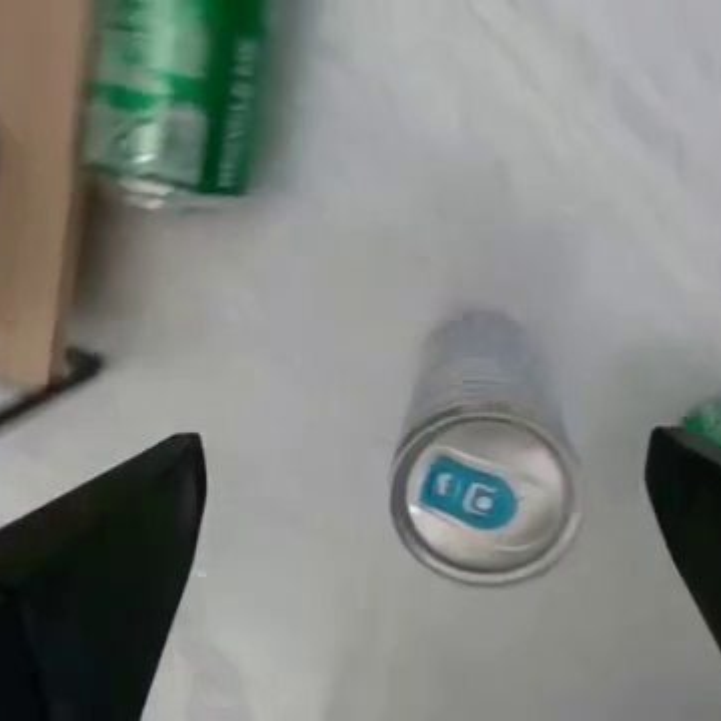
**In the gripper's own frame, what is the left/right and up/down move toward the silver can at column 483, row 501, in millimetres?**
To center the silver can at column 483, row 501 on the tool axis, the gripper moves 23 millimetres right and 40 millimetres down.

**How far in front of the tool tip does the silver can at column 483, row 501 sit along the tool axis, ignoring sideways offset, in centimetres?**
Roughly 5.3 centimetres.

